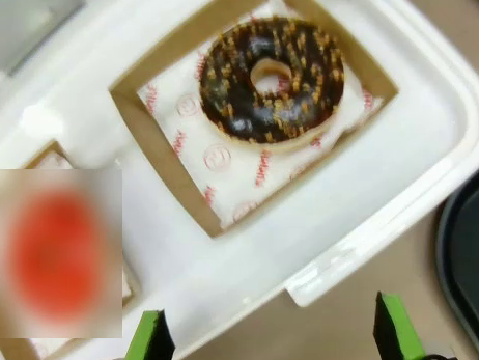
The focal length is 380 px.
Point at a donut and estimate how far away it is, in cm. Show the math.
Position in the image: (286, 46)
Endpoints: (201, 74), (343, 88)
Size in pixels = sqrt((343 - 201)**2 + (88 - 74)**2) = 143 px
Actual size ~ 8.8 cm
Distance from the camera = focal length * actual size / size in pixels = 380 * 8.8 / 143 = 23.4 cm
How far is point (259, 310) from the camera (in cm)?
23.9
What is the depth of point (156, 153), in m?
0.243
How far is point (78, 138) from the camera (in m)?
0.280
